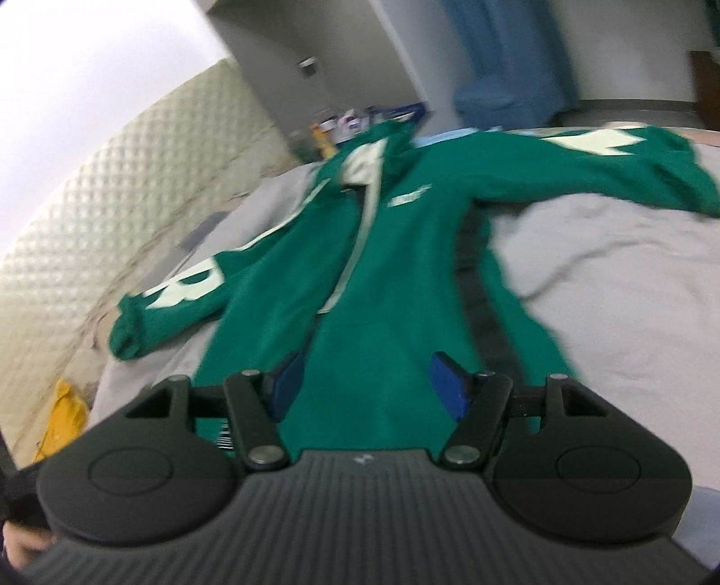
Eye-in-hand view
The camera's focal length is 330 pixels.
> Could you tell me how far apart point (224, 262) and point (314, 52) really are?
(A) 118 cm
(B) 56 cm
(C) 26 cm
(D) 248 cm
A
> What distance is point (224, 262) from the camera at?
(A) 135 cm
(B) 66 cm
B
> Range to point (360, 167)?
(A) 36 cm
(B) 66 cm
B
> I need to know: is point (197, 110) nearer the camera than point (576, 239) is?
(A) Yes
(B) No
B
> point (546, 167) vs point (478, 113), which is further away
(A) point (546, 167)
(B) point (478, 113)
B
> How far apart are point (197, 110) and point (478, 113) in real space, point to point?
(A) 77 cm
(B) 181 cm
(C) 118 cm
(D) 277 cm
C
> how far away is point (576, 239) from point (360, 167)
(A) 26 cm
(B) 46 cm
B
